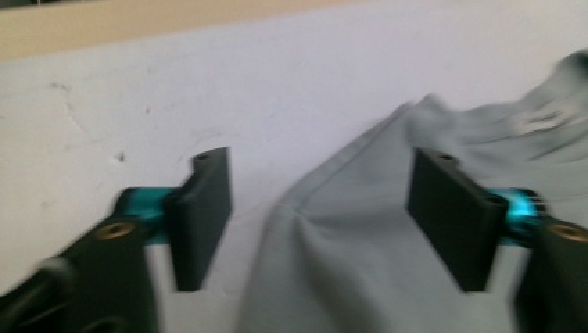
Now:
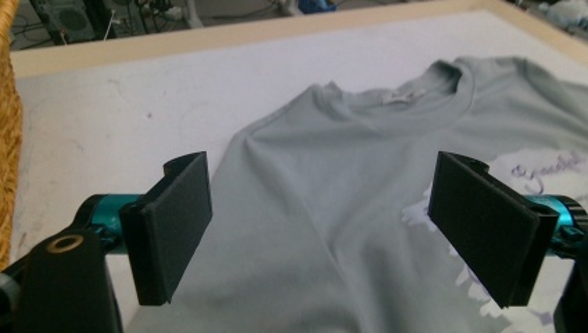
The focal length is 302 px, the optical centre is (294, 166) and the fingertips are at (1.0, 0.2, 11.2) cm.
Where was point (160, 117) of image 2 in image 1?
[139, 161]
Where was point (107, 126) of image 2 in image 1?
[45, 183]
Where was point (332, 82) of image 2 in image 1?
[431, 97]
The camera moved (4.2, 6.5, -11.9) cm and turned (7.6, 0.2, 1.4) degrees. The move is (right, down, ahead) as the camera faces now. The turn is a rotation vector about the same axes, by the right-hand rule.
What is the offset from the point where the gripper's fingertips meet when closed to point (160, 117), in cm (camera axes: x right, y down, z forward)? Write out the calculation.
Same point in image 1: (139, 161)
Lens distortion: small
Corrected for the turn = (139, 161) rotated by (-7.6, -0.2, -1.4) degrees = (137, 205)
Parallax in y = 205 - 117 = 88 px
Pixels from centre = 205 - 166 = 39 px
Depth = (focal length × move down - pixels from centre × move ahead) / parallax = (302 × 6.5 - 39 × (-11.9)) / 88 = (1963 - (-464.1)) / 88 = 2427.1 / 88 = 27.6 cm
Right of the camera = (x - centre x) × depth / focal length = (160 - 294) × 27.6 / 302 = -12.2 cm
Down from the camera = (y - centre y) × depth / focal length = (117 - 166) × 27.6 / 302 = -4.5 cm
From the fingertips = (right, down, depth) - fingertips = (-12.2, -4.5, 27.6) - (1.0, 0.2, 11.2) = (-13.2, -4.7, 16.4) cm
Between the fingers? no
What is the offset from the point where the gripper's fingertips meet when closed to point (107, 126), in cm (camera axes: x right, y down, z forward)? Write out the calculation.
Same point in image 1: (45, 183)
Lens distortion: small
Corrected for the turn = (45, 183) rotated by (-7.6, -0.2, -1.4) degrees = (40, 230)
Parallax in y = 230 - 126 = 104 px
Pixels from centre = 230 - 166 = 64 px
Depth = (focal length × move down - pixels from centre × move ahead) / parallax = (302 × 6.5 - 64 × (-11.9)) / 104 = (1963 - (-761.6)) / 104 = 2724.6 / 104 = 26.2 cm
Right of the camera ≈ -16.4 cm
Down from the camera ≈ -3.5 cm
From the fingertips = (right, down, depth) - fingertips = (-16.4, -3.5, 26.2) - (1.0, 0.2, 11.2) = (-17.4, -3.7, 15.0) cm
Between the fingers? no
